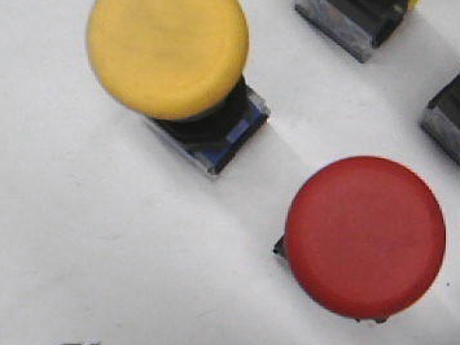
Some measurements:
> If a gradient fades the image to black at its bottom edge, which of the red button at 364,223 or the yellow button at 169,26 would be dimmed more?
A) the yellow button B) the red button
B)
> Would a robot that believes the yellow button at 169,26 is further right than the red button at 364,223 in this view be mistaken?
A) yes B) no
A)
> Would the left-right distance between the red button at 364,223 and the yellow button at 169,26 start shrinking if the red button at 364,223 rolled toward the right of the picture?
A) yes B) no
B)
